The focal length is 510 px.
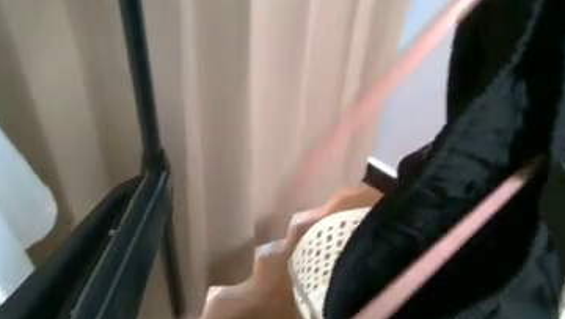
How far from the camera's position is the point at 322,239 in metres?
1.200

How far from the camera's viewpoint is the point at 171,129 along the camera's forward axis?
89.2cm

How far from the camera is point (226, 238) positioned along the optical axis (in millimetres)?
1261

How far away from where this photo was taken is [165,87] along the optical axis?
0.835m

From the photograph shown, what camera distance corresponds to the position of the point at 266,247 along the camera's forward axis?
150.7 cm

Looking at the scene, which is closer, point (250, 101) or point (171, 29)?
point (171, 29)

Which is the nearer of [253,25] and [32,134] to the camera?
[32,134]

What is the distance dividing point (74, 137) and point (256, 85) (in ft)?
1.358

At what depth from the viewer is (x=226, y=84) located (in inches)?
37.80

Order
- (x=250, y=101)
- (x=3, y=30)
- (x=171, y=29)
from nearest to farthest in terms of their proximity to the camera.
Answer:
1. (x=3, y=30)
2. (x=171, y=29)
3. (x=250, y=101)

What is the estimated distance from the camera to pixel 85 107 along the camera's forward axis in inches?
28.53

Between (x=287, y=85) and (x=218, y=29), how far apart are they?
30.1 cm

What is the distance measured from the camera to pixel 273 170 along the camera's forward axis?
1.290 m

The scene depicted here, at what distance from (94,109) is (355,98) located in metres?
0.876

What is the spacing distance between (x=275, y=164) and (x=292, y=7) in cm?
41.1

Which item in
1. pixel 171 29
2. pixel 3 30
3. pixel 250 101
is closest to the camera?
pixel 3 30

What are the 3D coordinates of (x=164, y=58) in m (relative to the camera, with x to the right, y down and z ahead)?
(-0.176, -0.150, 0.803)

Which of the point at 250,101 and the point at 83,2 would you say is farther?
the point at 250,101

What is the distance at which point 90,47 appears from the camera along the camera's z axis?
0.686 m

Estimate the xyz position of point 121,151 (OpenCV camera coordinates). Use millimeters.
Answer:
(-250, -11, 827)

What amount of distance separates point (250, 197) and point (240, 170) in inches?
4.79

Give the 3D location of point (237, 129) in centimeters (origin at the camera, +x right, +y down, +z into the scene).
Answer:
(-8.9, -5.9, 106.5)

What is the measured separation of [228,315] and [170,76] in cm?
77.8
